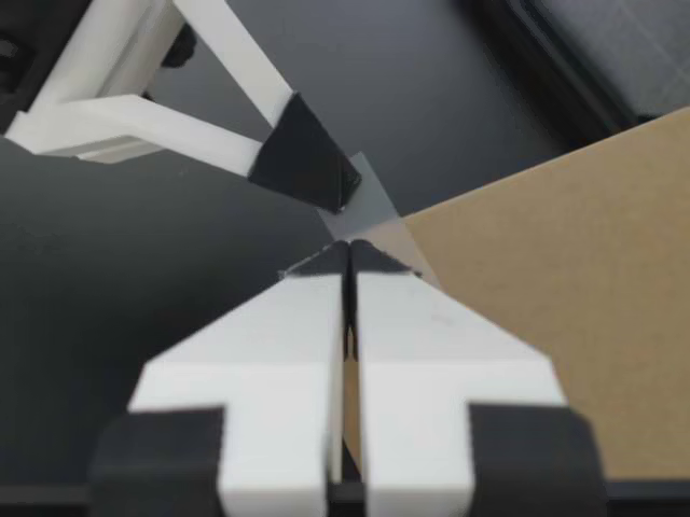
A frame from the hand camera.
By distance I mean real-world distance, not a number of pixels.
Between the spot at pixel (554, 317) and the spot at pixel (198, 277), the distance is 7 inches.
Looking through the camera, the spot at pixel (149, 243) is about 13 inches away.
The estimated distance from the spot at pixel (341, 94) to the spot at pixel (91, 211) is 6 inches.
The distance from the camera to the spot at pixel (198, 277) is 13 inches.
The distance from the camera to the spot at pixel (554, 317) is 8 inches.
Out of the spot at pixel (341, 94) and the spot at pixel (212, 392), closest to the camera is the spot at pixel (212, 392).
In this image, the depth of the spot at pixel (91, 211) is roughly 13 inches.
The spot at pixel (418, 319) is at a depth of 3 inches.
